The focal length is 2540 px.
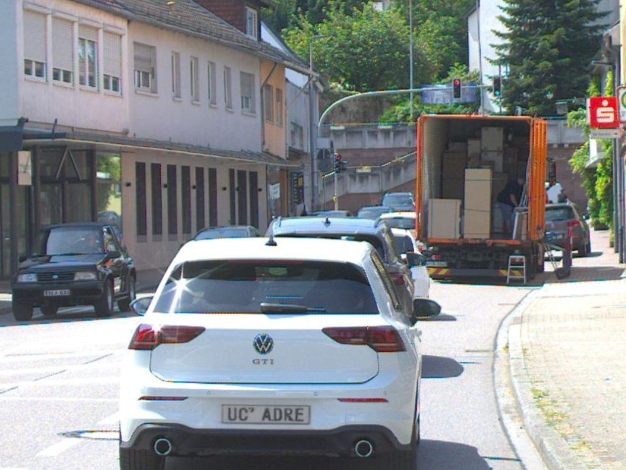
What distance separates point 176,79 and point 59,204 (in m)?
12.4

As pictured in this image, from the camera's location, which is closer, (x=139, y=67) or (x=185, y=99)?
(x=139, y=67)

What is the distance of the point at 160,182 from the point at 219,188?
7317 millimetres

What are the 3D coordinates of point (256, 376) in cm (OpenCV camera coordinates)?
(-32, 78, 1420)

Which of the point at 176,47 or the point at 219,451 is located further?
the point at 176,47

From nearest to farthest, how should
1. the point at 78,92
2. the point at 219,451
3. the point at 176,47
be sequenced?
the point at 219,451
the point at 78,92
the point at 176,47

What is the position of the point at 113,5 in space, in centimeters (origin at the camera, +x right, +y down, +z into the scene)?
(-497, -567, 6346)

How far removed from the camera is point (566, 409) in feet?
66.1

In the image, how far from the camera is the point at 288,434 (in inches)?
556

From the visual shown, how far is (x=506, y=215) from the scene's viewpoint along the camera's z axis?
59.1 m

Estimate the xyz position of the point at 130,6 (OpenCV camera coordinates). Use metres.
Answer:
(-4.64, -5.75, 64.48)

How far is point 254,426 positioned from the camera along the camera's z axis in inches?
560

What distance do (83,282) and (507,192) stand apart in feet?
56.1

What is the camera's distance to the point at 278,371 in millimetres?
14209

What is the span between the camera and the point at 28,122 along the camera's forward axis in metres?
57.5

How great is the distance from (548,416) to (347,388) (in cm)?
558

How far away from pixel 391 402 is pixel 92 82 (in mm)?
47888

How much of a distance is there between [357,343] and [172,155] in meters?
56.4

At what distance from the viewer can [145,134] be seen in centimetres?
6693

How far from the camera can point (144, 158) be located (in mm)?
67494

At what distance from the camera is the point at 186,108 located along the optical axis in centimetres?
7217

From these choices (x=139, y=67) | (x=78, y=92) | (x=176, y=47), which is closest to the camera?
(x=78, y=92)
